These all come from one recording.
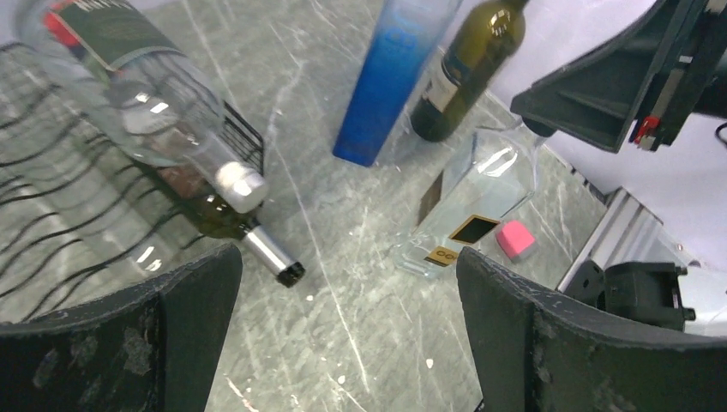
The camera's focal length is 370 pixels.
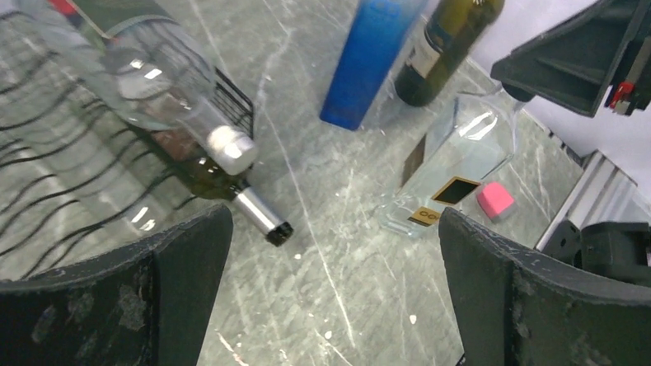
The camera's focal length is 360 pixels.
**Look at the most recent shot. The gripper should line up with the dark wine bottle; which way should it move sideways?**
Left

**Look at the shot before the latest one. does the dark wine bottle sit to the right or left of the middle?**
Left

